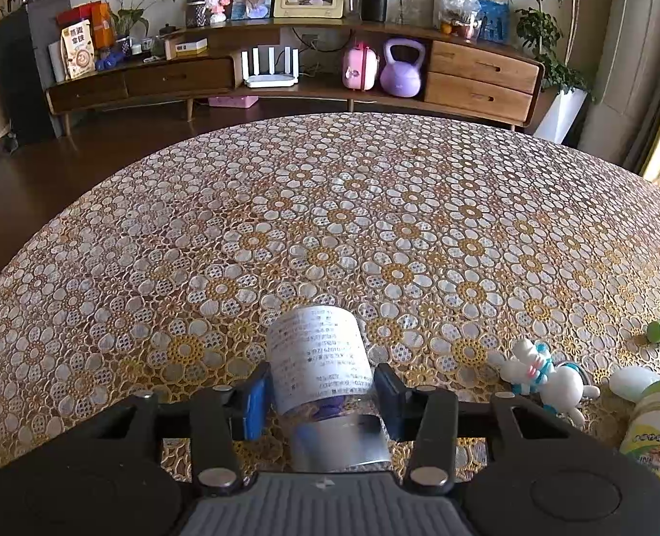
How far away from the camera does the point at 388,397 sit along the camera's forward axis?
10.8cm

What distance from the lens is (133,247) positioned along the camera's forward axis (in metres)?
0.230

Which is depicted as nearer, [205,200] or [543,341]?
[543,341]

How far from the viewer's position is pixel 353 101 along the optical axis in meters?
1.592

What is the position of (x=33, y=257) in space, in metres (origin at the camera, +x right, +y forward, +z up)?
(-0.239, 0.219, 0.012)

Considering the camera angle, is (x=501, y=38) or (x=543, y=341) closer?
(x=543, y=341)

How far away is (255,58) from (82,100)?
0.957 meters

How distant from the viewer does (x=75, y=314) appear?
0.607 feet

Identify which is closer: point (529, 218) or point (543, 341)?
point (543, 341)

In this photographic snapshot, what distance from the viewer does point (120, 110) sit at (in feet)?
5.447

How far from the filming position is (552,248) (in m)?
0.250

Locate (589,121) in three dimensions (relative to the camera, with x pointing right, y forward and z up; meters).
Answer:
(1.287, 1.339, 0.741)

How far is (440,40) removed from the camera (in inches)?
46.90

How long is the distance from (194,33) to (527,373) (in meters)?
1.722

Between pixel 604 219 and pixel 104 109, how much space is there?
225.5 centimetres

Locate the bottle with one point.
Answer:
[321, 374]

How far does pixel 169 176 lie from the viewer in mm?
299

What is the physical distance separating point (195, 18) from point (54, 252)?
1615 mm
